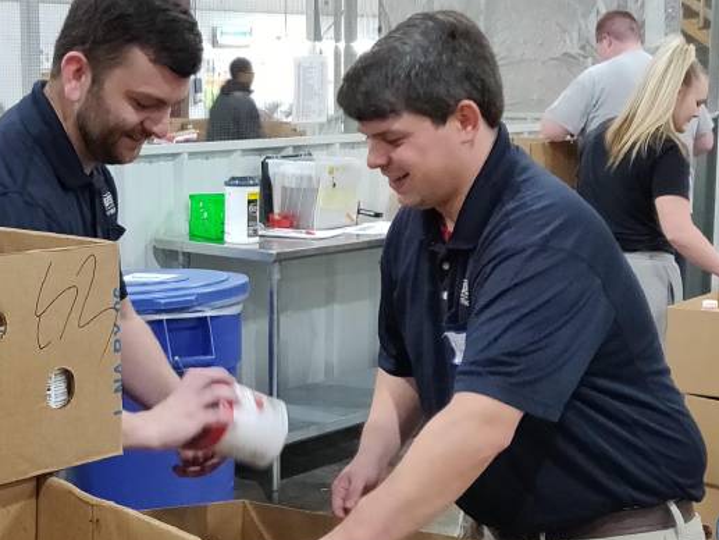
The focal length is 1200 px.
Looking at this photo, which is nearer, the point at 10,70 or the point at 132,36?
the point at 132,36

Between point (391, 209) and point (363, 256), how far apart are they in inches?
8.5

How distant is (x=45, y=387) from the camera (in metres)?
1.10

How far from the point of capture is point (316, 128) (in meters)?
4.89

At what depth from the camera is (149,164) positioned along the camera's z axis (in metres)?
3.95

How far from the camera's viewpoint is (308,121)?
4915 mm

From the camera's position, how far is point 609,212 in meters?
3.69

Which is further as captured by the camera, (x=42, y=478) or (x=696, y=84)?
(x=696, y=84)

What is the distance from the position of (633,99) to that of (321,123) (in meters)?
1.61

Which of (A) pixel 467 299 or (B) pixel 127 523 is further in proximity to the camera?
(A) pixel 467 299

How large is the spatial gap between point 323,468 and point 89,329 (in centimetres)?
338

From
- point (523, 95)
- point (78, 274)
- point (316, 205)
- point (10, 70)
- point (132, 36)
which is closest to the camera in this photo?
point (78, 274)

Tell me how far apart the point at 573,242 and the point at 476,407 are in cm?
25

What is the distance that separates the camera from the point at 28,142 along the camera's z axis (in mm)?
1523

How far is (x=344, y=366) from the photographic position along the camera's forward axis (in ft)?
15.5

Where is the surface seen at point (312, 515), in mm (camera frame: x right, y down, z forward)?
(-62, 314, 1552)

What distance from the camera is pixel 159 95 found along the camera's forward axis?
158 centimetres

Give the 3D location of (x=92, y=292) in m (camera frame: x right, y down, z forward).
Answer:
(-0.25, 0.02, 1.13)

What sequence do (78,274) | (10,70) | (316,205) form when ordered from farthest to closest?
(316,205) → (10,70) → (78,274)

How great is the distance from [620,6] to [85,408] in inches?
192

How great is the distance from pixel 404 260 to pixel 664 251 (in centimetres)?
212

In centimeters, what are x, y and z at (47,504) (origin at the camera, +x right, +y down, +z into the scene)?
(-32, 24, 121)

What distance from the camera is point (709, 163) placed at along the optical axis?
5.50 m
